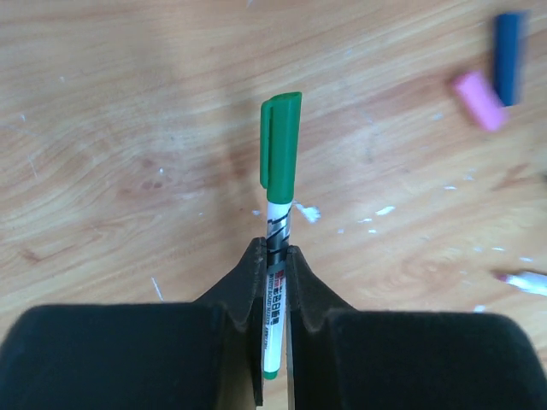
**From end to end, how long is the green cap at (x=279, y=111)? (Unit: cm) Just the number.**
4.0

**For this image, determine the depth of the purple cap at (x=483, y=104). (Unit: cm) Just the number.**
15.9

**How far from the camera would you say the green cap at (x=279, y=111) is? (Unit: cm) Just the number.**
11.4

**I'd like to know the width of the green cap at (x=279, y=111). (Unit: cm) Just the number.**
1.3

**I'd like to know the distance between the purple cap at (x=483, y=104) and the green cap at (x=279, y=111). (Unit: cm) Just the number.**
10.9

